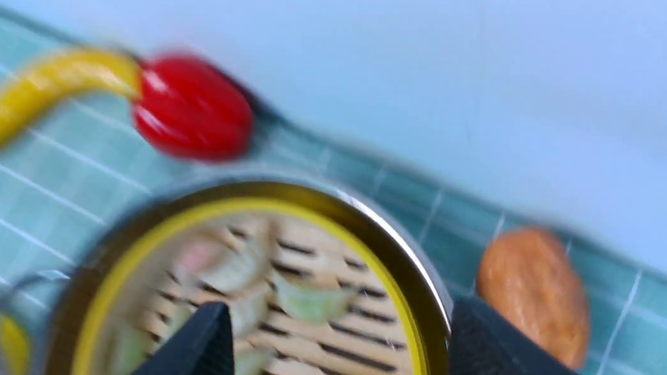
The distance from the camera to the spot at [355, 88] comes out to 13.7in.
The camera sees the spot at [305, 248] at a depth of 14.2in.
The range from the camera to the spot at [547, 145] is 12.4in.
Depth-wise, of the spot at [371, 304] and the spot at [659, 0], the nearer is the spot at [659, 0].
Relative to the camera, the spot at [404, 340] sits at a depth of 12.8in.
Looking through the camera, the spot at [55, 45] is about 21.3in away.
